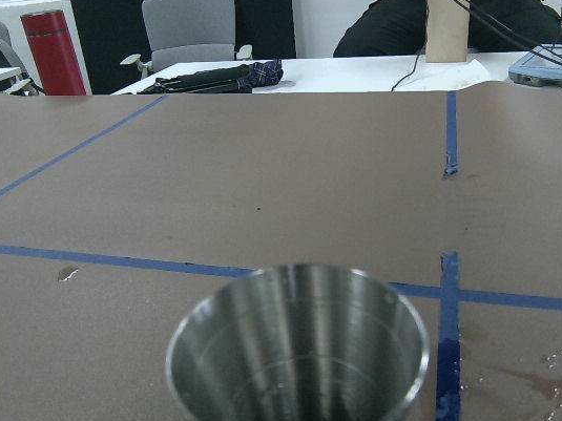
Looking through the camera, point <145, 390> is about 23.8 cm away.
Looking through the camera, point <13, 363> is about 26.5 cm away.
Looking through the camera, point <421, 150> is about 45.3 cm away.
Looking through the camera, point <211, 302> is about 10.7 cm away.
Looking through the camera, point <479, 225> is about 33.1 cm away.
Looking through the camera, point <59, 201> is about 44.1 cm away.
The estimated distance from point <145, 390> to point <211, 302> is 15.5 cm.
